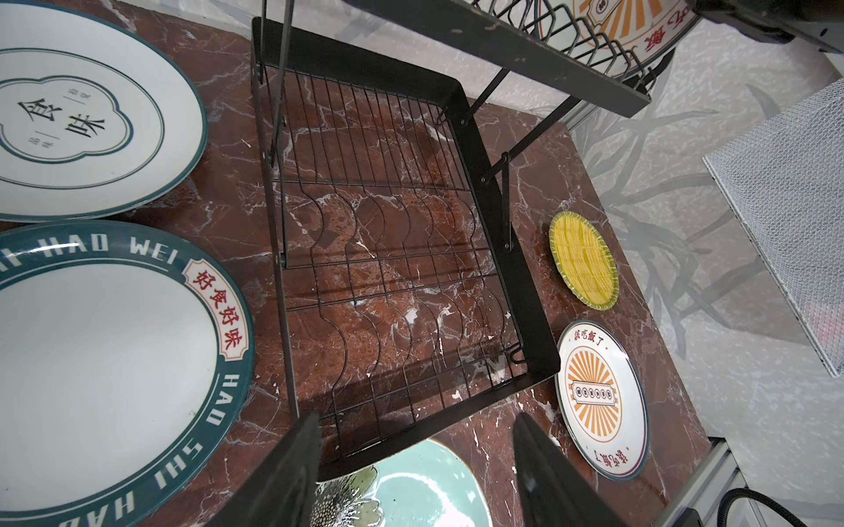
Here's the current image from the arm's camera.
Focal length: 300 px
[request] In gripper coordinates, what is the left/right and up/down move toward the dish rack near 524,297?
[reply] right: 13.4 cm, down: 12.1 cm
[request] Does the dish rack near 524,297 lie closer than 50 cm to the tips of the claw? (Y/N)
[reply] Y
